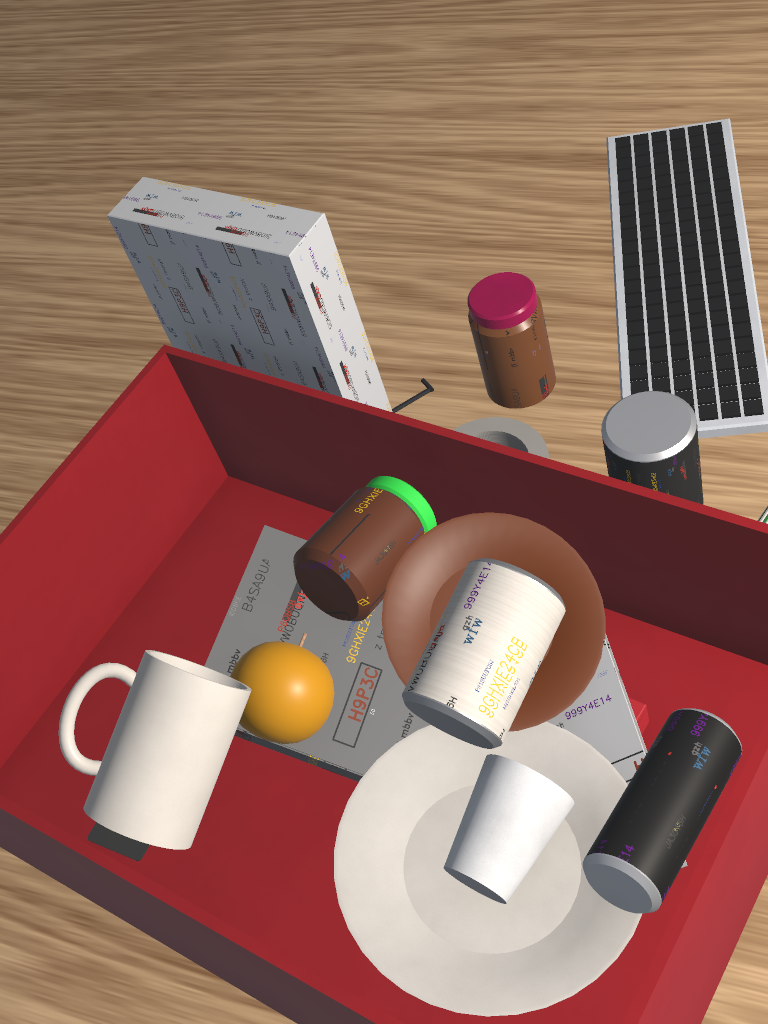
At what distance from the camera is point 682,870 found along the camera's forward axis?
916 millimetres

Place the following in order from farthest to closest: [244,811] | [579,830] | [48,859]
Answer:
[244,811], [48,859], [579,830]

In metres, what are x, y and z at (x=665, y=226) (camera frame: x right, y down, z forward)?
(0.279, -0.283, 1.309)

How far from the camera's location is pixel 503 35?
63.71 inches

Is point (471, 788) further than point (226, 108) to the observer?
No

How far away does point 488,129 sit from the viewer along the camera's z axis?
150.6 centimetres

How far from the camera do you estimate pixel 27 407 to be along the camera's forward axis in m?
1.395

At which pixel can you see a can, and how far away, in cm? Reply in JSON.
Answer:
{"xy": [662, 811], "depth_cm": 81.8}

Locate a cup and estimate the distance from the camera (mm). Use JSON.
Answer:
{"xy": [505, 827], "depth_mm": 842}

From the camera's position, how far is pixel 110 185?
1.618 m

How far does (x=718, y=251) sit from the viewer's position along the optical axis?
1269 millimetres

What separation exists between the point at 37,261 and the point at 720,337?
809 mm

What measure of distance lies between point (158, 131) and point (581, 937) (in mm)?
1190

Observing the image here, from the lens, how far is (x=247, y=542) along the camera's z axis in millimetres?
1200

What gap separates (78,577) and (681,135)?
0.778 meters

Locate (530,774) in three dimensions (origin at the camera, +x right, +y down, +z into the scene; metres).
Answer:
(0.094, 0.169, 0.850)

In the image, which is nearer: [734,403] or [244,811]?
[244,811]

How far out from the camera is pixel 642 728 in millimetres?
984

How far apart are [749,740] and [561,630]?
16.3 centimetres
